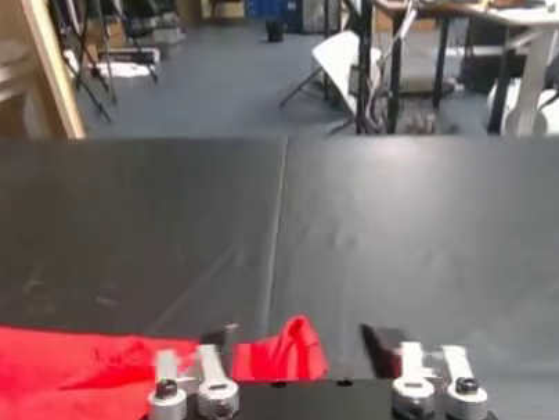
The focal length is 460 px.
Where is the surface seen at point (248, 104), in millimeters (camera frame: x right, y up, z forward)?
(-235, 786, 3464)

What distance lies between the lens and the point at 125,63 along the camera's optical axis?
4.59 meters

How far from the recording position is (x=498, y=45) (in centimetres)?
347.0

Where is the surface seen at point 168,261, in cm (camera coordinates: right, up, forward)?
(-8.2, -3.8, 33.3)

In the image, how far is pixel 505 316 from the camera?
266 mm

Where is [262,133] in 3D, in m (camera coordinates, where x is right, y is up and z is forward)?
(-0.110, 0.478, 2.910)

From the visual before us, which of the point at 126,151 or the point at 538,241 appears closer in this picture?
the point at 538,241

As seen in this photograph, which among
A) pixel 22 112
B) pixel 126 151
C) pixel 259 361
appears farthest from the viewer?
pixel 22 112

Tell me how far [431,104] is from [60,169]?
3061 mm

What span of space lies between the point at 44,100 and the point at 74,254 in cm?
98.4

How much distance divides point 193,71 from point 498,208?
175.16 inches

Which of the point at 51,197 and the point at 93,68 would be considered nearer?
the point at 51,197

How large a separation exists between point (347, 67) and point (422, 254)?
2.99 m

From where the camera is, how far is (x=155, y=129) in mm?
3112

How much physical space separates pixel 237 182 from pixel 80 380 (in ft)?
0.81

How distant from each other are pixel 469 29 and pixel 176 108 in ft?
7.55

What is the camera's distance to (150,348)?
257mm

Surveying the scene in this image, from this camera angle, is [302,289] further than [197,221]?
No

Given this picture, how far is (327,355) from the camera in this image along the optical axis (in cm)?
24.7

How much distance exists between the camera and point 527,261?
0.31m

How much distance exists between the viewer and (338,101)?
11.038ft

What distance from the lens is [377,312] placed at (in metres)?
0.28

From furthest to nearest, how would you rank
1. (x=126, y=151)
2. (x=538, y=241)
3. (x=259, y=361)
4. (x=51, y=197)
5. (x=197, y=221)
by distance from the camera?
(x=126, y=151)
(x=51, y=197)
(x=197, y=221)
(x=538, y=241)
(x=259, y=361)
